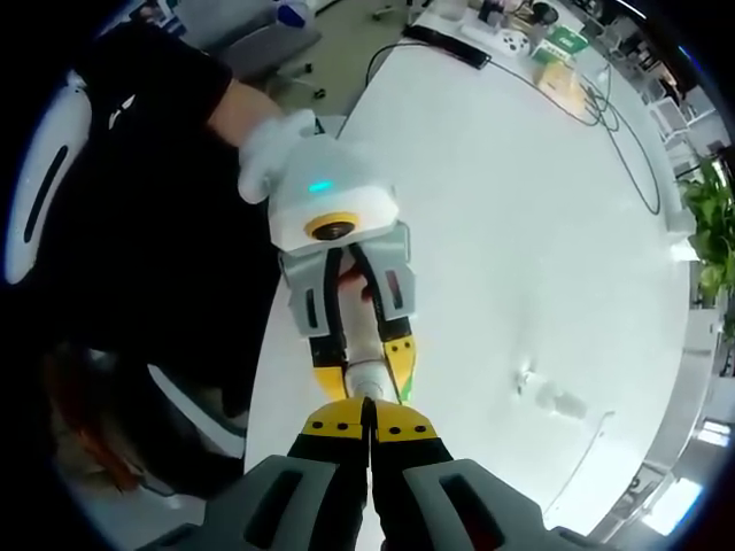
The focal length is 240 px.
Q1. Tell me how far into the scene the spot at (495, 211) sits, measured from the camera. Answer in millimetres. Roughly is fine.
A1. 247mm

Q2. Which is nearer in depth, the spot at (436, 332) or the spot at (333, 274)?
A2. the spot at (333, 274)

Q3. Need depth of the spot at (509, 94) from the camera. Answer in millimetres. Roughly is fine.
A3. 265mm

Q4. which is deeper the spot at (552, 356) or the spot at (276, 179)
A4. the spot at (552, 356)

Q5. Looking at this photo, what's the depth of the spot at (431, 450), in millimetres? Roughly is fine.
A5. 67mm

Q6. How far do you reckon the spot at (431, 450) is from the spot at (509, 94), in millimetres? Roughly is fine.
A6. 461mm

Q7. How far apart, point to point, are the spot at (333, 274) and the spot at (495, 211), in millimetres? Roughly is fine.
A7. 198mm

